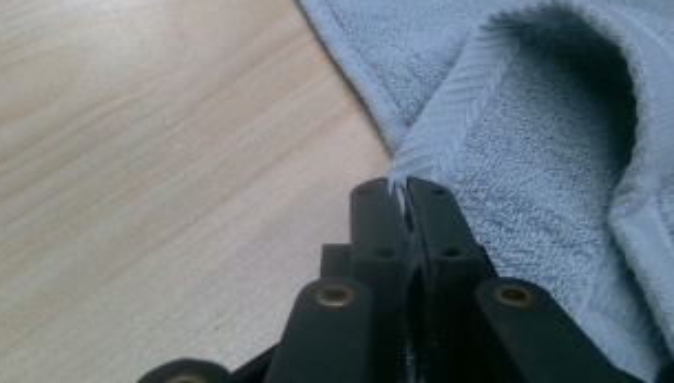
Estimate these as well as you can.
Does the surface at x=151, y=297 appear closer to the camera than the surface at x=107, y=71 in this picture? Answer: yes
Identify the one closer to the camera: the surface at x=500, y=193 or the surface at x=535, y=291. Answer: the surface at x=535, y=291
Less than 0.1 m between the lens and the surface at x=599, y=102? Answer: no
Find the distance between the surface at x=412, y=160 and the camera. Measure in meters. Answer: 0.119 m
